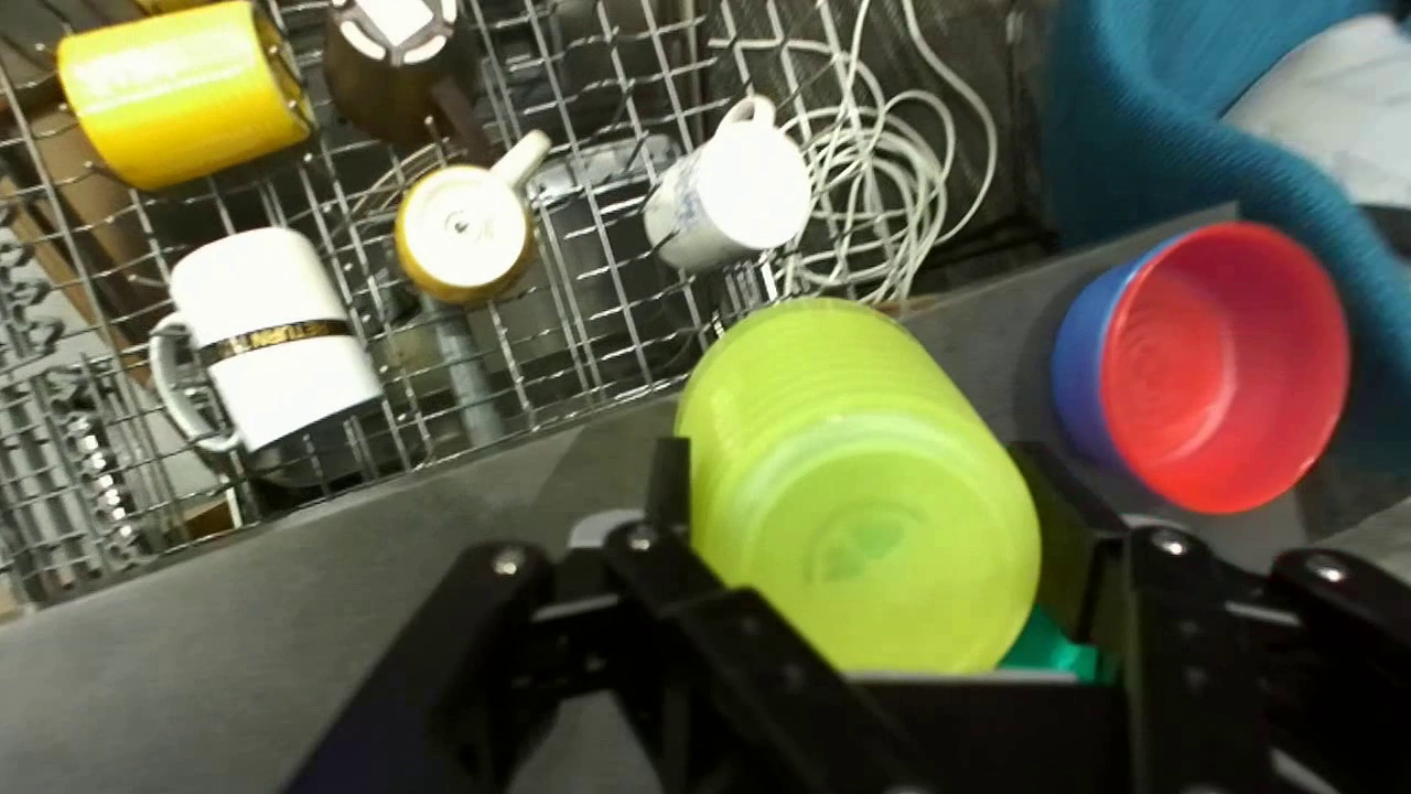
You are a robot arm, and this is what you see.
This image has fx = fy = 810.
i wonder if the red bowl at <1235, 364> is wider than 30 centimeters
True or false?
False.
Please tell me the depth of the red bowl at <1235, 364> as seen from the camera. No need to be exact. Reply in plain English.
The red bowl at <1235, 364> sits 38 centimeters from the camera.
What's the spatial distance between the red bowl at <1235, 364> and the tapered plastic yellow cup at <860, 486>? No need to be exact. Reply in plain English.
The vector from the red bowl at <1235, 364> to the tapered plastic yellow cup at <860, 486> has a length of 34 centimeters.
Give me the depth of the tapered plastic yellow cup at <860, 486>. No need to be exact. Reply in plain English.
The tapered plastic yellow cup at <860, 486> is at a depth of 14 centimeters.
